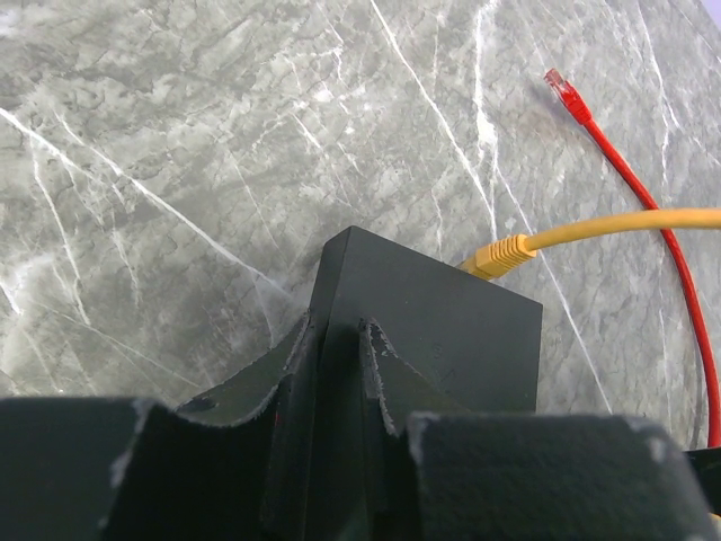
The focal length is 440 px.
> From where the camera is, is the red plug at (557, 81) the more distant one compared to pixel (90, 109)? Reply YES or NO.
YES
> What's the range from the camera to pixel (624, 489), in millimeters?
around 30 millimeters
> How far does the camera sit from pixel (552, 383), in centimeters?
around 22.5 centimeters
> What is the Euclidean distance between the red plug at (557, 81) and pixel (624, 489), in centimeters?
around 28.2 centimeters
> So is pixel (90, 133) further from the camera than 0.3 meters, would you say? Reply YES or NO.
NO
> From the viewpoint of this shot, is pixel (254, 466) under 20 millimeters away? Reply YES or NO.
NO
